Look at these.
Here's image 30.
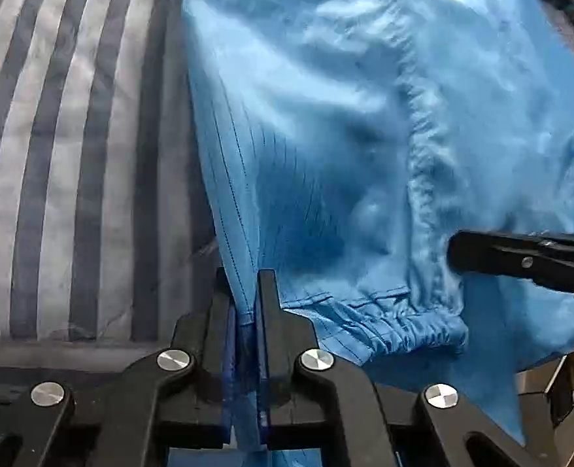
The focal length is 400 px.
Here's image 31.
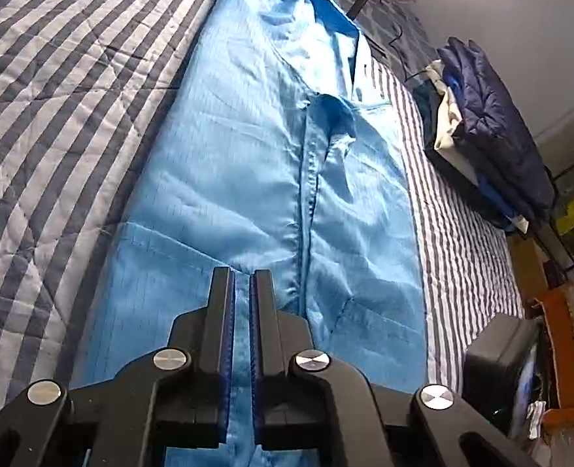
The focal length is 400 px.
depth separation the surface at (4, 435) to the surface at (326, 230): 12.6 inches
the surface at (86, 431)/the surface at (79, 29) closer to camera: The surface at (86, 431)
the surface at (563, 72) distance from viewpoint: 73.1 inches
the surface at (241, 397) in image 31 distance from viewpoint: 9.3 inches
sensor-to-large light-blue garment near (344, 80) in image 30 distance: 8.0 inches
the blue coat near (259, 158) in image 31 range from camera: 14.0 inches
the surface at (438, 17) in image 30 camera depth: 11.0 inches
